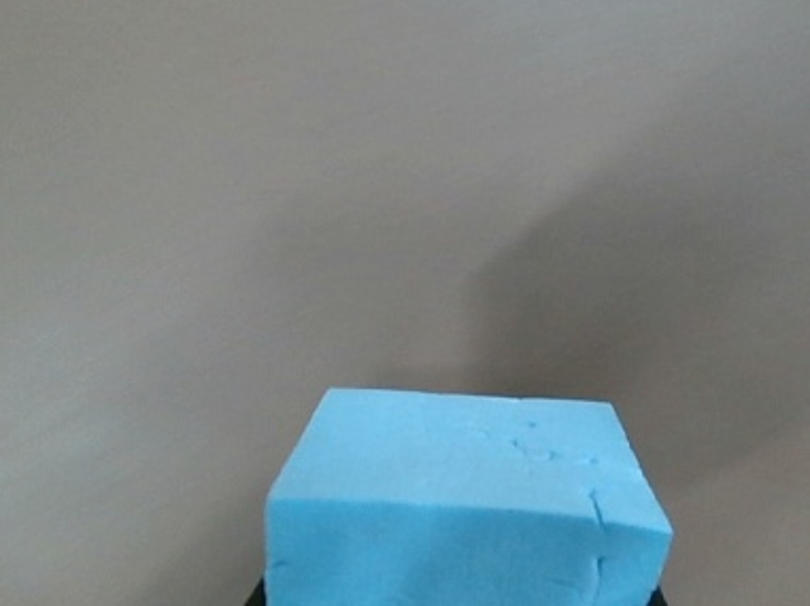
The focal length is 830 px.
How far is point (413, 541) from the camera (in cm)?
11.9
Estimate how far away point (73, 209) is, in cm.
21.9
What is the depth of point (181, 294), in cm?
22.4
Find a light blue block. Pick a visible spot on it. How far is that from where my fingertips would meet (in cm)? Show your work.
Where the fingertips would meet: pixel (461, 581), depth ≈ 16.4 cm
Light blue block: pixel (464, 545), depth ≈ 11.9 cm
Ahead = object depth − fingertip depth = 11.9 − 16.4 = -4.5 cm
Right of the fingertips ≈ 0.3 cm
Down from the fingertips ≈ -2.2 cm
Distance = √(ahead² + right² + down²) = √((-4.5)² + 0.3² + (-2.2)²) = 5.0 cm
